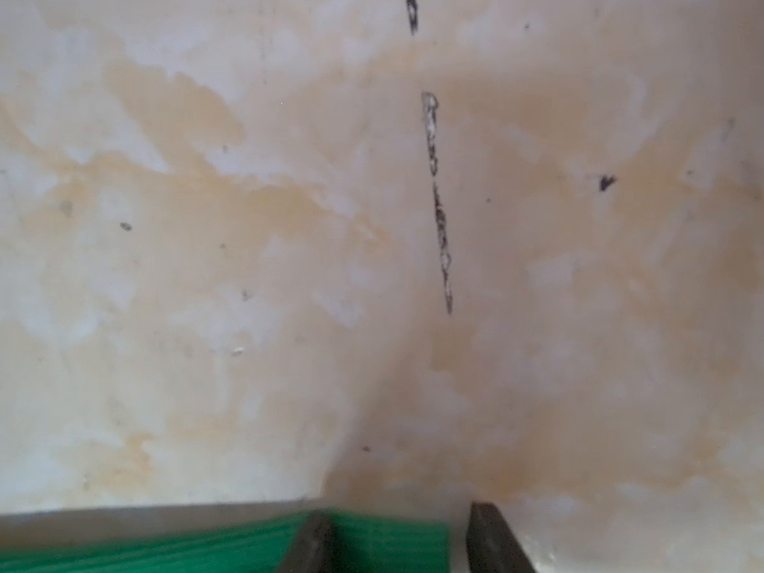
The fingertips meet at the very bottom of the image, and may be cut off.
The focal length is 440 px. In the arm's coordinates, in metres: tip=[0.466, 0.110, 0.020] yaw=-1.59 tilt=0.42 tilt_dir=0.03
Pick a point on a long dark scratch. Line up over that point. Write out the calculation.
Long dark scratch: at (437, 202)
Spot straight below the gripper: (395, 538)
Offset right in the picture ≈ 0.010 m
Offset up in the picture ≈ 0.068 m
Picture right, in the arm's axes = (cos(yaw), sin(yaw)) = (cos(-1.59), sin(-1.59)) = (-0.019, -1.000)
Picture up, in the arm's axes = (-sin(yaw), cos(yaw)) = (1.000, -0.019)
Move = offset right * picture right + offset up * picture up = 0.010 * (-0.019, -1.000) + 0.068 * (1.000, -0.019) = (0.068, -0.011) m
Goal = tip + move = (0.466, 0.110) + (0.068, -0.011) = (0.534, 0.099) m
Distance to move = sqrt(0.068^2 + (-0.011)^2) = 0.069 m
Lined up before the move (within 0.02 m)? 0.069 >= 0.02, so no
